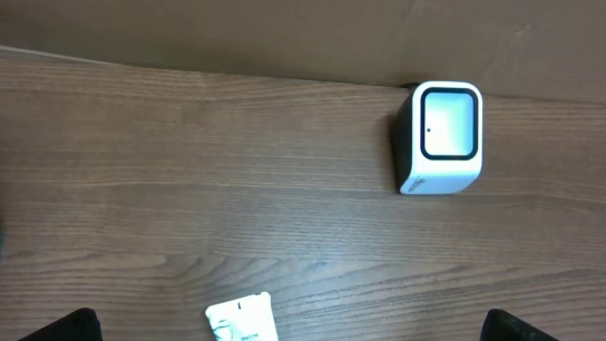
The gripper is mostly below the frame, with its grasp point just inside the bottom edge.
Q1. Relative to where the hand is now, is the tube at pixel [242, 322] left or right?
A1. left

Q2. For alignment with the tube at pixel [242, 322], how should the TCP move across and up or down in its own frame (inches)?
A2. 1.8 inches to the left / 8.2 inches down

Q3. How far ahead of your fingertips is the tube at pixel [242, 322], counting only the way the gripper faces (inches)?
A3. 8.4 inches

